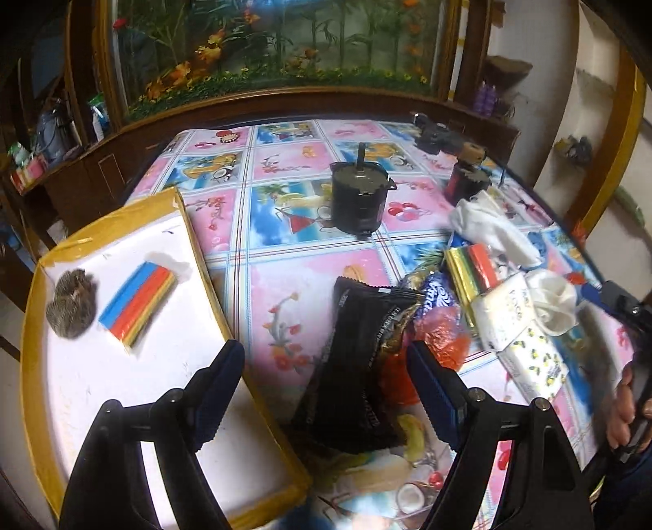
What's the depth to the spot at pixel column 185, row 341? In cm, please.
It's roughly 17.7 cm from the lens.
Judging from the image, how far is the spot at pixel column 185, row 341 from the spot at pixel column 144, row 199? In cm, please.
Roughly 18.3 cm in a straight line.
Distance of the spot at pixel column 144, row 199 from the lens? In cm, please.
23.1 cm or so.
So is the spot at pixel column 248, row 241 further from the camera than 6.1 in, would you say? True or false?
true
